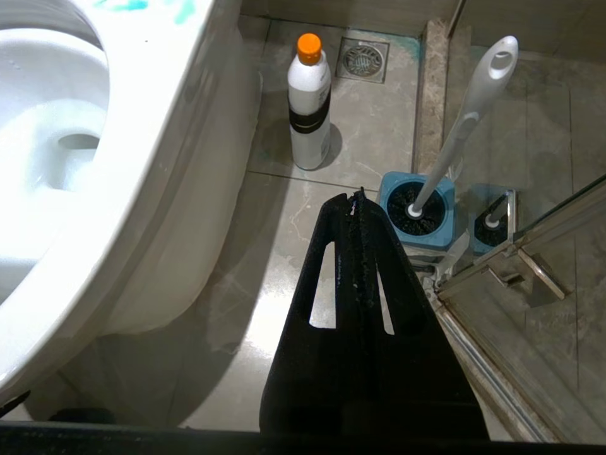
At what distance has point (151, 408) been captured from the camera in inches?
24.72

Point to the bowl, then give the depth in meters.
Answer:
(158, 126), 0.325 meters

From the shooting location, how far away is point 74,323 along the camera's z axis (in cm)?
29.7

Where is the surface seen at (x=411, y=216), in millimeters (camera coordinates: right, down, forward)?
(153, -15, 559)

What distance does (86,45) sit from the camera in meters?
0.417

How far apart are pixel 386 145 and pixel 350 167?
0.286 ft

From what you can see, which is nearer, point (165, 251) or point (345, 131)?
point (165, 251)

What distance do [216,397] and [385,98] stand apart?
24.84 inches

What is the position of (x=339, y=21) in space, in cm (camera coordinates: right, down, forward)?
(8.0, -44.5, 86.9)

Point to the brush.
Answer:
(466,119)

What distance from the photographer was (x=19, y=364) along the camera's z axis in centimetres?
27.1

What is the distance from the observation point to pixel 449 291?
22.92 inches

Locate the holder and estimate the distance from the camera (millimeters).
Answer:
(417, 211), 557 millimeters

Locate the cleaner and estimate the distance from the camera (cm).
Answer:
(307, 107), 57.7 cm

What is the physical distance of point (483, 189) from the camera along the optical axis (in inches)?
18.23

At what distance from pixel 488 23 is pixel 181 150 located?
2.137 ft

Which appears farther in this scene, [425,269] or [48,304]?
[425,269]

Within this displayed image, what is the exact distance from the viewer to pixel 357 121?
2.579 feet

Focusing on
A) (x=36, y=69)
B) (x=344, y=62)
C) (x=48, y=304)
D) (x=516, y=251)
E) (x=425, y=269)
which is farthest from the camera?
(x=344, y=62)

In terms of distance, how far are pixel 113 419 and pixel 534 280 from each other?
0.613 m

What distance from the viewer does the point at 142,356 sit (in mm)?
655

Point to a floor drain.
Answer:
[363,59]
